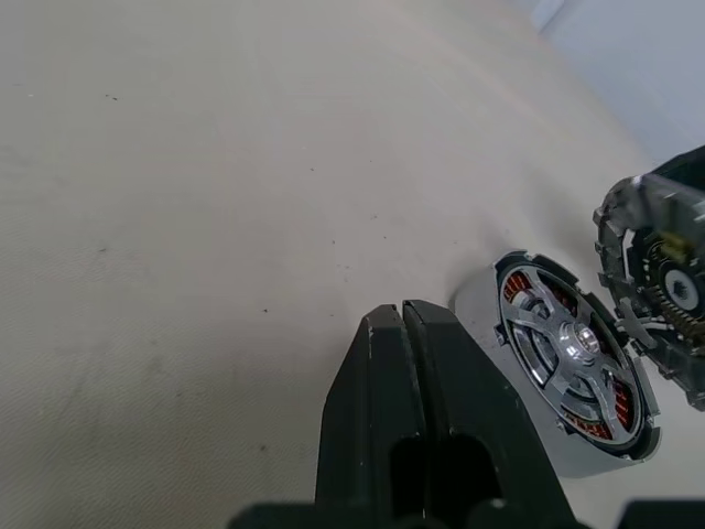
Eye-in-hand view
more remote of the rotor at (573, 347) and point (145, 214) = the rotor at (573, 347)
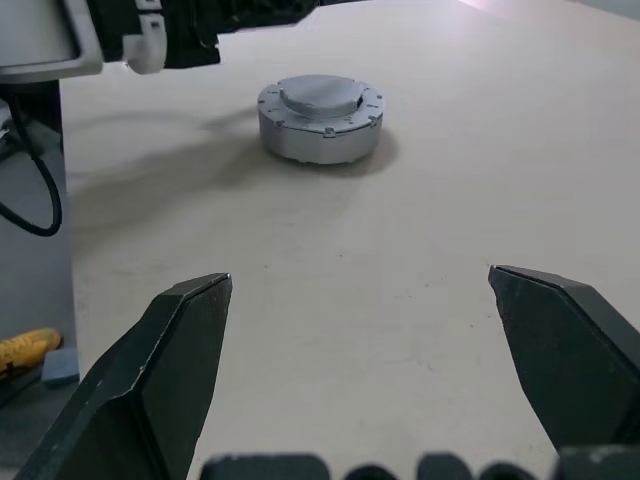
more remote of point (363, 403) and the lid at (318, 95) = the lid at (318, 95)
